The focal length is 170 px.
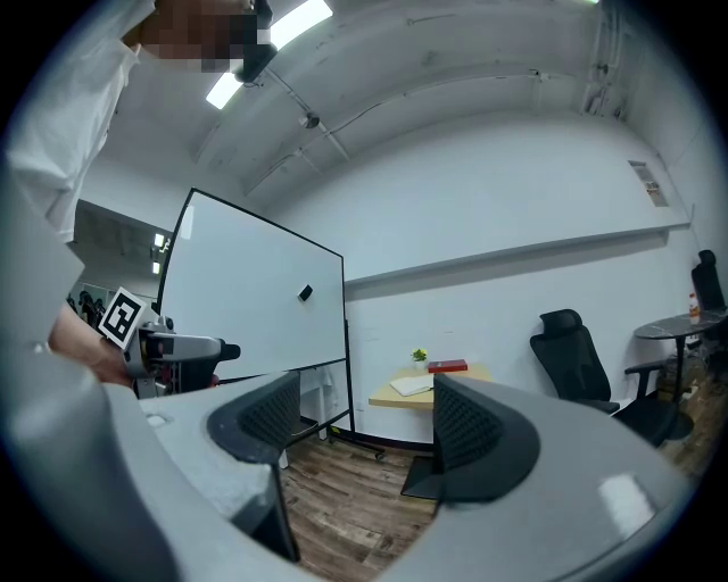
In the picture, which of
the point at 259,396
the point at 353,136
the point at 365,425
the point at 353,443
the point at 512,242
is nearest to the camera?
the point at 259,396

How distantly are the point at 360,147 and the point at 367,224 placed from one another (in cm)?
118.0

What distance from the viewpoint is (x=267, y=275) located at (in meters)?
0.903

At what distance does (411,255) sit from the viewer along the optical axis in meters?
1.279

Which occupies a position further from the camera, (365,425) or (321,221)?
(321,221)

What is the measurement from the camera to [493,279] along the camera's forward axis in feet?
3.576

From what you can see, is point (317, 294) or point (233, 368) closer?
point (233, 368)

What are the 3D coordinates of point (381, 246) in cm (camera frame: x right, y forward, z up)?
(14.3, 142.3, 37.2)

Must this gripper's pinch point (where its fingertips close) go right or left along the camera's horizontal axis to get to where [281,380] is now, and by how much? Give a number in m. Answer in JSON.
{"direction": "left", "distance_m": 0.035}

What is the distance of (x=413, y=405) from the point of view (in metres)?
0.651

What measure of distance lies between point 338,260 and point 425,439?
65.98 inches

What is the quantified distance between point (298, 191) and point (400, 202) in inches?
68.04

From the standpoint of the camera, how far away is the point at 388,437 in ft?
3.959

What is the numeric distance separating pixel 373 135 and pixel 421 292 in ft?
6.230

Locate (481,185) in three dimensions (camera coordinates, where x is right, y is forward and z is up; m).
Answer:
(0.934, 1.091, 0.833)

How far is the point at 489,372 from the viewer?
98.4 cm

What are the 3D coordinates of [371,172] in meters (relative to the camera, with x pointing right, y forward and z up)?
(0.073, 1.665, 1.292)

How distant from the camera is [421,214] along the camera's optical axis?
130.5 cm

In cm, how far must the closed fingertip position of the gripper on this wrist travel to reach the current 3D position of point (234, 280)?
89.9

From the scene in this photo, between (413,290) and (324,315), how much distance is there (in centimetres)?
73.0

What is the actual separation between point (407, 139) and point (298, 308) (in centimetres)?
208.4

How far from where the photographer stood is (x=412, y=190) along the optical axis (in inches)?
54.55

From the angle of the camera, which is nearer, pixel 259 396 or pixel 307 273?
pixel 259 396

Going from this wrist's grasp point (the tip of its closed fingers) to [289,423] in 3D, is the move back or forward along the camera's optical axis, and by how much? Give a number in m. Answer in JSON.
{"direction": "back", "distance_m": 0.033}

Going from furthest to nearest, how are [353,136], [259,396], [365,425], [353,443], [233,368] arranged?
[353,136]
[365,425]
[353,443]
[233,368]
[259,396]

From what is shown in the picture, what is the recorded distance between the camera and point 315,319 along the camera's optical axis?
1.151 m

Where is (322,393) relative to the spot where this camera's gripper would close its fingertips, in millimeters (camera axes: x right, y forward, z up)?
(-390, 1342, -926)
